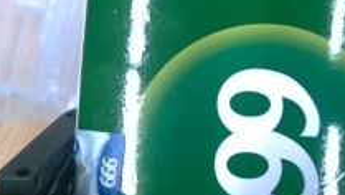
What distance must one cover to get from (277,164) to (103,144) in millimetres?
36

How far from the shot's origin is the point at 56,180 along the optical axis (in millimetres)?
74

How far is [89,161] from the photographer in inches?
3.04

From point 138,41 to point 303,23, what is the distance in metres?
0.034

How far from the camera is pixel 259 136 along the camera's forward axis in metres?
0.071

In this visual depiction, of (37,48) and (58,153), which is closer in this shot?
(58,153)

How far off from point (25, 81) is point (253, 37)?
1.021ft

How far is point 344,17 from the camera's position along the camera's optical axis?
70 mm

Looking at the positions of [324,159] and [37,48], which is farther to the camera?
[37,48]

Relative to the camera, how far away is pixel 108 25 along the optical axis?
0.255 feet

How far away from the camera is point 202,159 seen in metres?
0.073

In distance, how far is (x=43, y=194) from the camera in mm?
70

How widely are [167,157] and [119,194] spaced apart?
13 mm

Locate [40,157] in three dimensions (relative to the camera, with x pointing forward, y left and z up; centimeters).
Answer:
(7.3, 2.6, -1.2)

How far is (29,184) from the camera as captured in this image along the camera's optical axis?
67mm

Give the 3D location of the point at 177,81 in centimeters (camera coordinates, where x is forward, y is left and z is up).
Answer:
(7.4, -0.1, 0.3)

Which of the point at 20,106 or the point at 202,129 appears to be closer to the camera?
the point at 202,129
